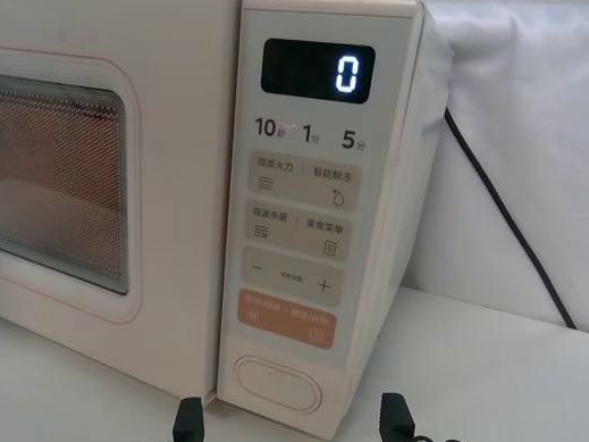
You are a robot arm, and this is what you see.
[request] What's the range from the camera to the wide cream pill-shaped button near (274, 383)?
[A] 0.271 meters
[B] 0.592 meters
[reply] A
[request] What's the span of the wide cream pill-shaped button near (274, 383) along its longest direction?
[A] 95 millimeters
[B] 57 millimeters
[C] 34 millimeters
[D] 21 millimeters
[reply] B
